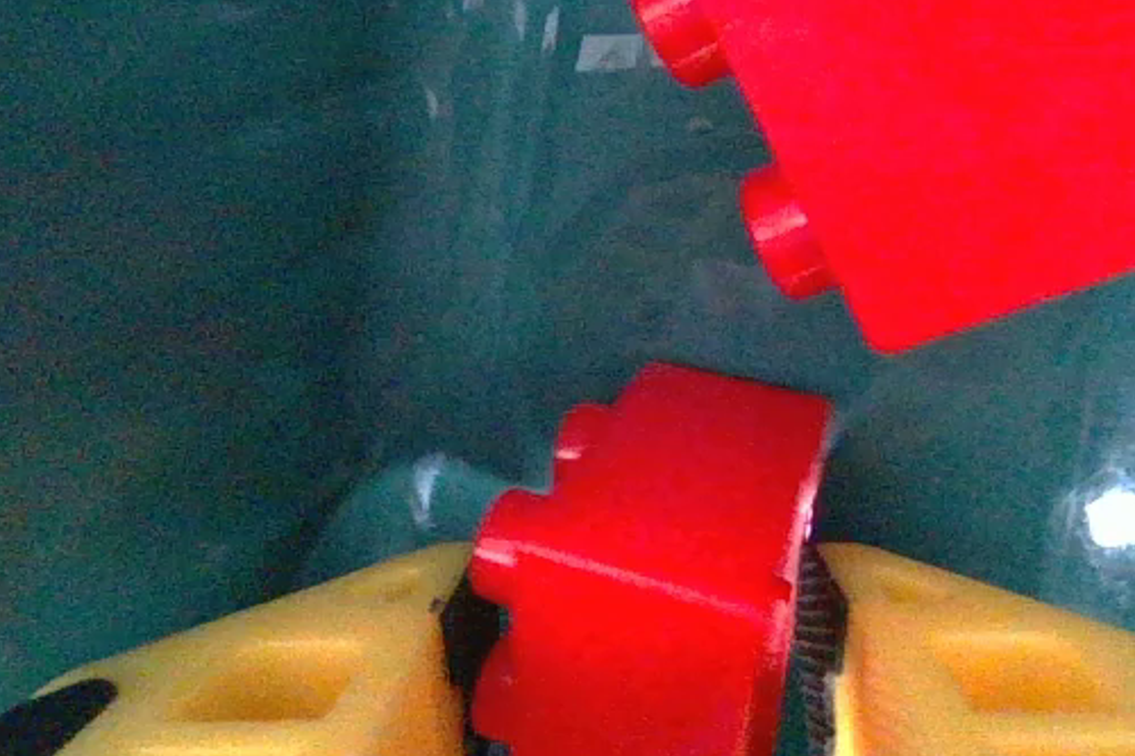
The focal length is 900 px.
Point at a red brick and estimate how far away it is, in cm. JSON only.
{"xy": [645, 582], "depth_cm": 6.8}
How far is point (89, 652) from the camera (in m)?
0.070
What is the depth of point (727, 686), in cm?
6.7
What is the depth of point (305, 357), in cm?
8.5
